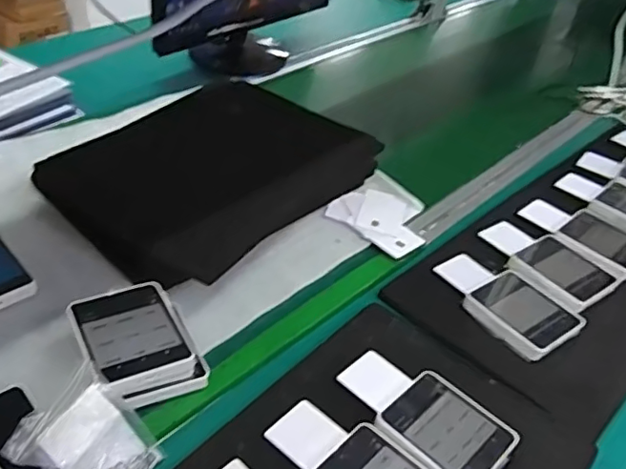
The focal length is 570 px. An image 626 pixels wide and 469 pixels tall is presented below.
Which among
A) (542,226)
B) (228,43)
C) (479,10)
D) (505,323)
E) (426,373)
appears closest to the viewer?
(426,373)

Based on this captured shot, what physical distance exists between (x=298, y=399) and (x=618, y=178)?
24.83 inches

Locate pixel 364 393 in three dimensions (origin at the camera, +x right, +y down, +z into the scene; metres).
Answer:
(0.045, 0.147, 0.517)

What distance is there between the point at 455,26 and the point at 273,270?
1.199 m

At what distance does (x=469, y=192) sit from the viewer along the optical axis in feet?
2.813

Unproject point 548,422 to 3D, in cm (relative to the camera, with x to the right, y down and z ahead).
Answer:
(21.4, 17.7, 54.3)

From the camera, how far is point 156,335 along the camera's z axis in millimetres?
460

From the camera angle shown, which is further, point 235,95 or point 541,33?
point 541,33

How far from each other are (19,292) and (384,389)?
364 millimetres

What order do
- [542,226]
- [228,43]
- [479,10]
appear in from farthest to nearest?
[479,10]
[228,43]
[542,226]

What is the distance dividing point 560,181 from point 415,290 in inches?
14.31

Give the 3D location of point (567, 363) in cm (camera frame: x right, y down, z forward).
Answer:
(25.4, 13.5, 60.8)

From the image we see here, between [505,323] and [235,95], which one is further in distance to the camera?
[235,95]

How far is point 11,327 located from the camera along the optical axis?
494mm

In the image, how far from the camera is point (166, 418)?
1.518 ft

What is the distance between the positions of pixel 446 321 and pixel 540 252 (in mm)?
182

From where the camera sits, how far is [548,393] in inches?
22.47

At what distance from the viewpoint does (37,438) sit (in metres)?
0.361

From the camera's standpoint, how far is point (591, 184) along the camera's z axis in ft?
2.897

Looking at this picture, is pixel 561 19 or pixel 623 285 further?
pixel 561 19

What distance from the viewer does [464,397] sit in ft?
1.744

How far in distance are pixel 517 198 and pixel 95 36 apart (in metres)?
0.757

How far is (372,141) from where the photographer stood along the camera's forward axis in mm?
767
